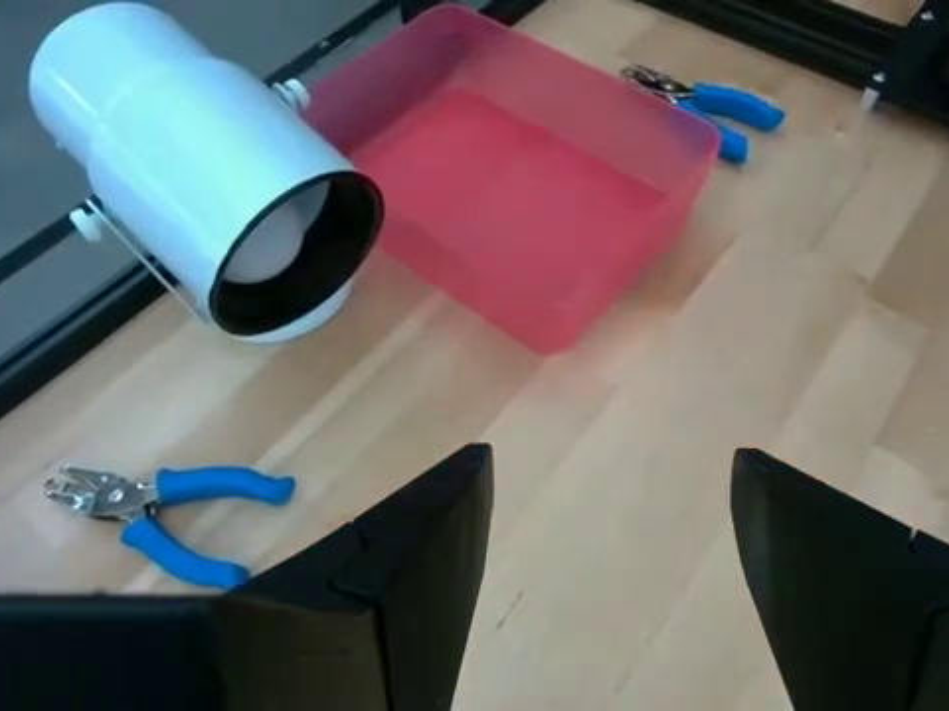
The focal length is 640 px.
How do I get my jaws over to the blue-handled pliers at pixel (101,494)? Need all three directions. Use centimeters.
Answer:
It's 25.0cm left, 12.7cm down and 19.7cm forward.
